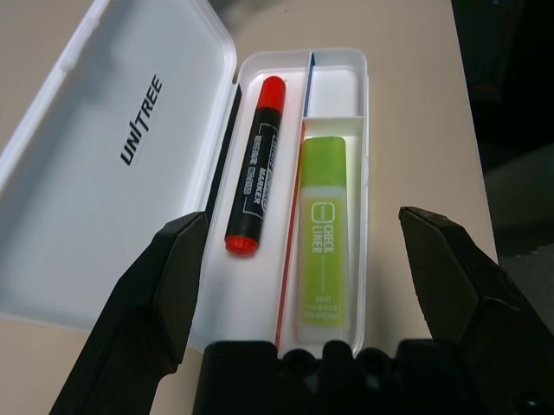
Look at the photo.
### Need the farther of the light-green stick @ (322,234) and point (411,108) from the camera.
point (411,108)

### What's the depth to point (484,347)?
78 mm

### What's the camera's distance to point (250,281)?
167 mm

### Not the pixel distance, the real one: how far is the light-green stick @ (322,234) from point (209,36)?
144 mm

